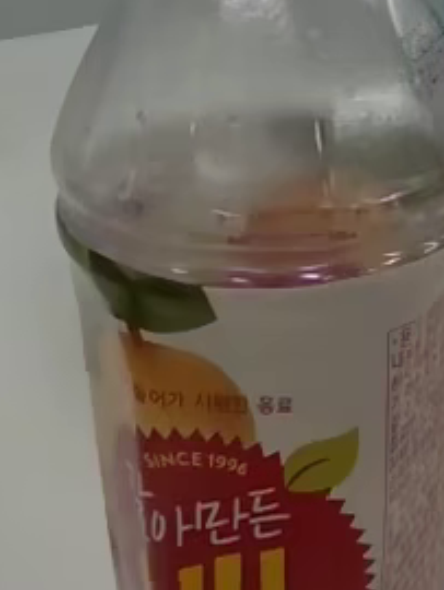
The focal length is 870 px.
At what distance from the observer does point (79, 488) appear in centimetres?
28.3

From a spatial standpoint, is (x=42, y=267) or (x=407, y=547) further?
(x=42, y=267)

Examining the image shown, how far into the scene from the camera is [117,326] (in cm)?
12.2

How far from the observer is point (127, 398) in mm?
127

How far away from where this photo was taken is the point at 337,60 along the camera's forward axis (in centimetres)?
10.9

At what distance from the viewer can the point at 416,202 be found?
0.113 m

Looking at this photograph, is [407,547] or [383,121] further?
[407,547]

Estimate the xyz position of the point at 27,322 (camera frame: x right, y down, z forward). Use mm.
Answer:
(-85, 11, 376)

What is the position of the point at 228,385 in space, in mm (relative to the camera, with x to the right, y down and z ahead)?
(1, 12, 118)

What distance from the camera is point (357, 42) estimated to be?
0.360 feet

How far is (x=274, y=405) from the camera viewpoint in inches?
4.69

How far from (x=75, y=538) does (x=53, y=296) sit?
15.4 cm

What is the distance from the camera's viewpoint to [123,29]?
11.8cm

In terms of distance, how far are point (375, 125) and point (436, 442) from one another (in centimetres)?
5.6

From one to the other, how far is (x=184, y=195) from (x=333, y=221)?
1.9cm

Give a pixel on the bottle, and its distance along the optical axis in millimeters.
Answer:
[272,296], 110 millimeters

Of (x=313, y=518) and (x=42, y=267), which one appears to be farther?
(x=42, y=267)
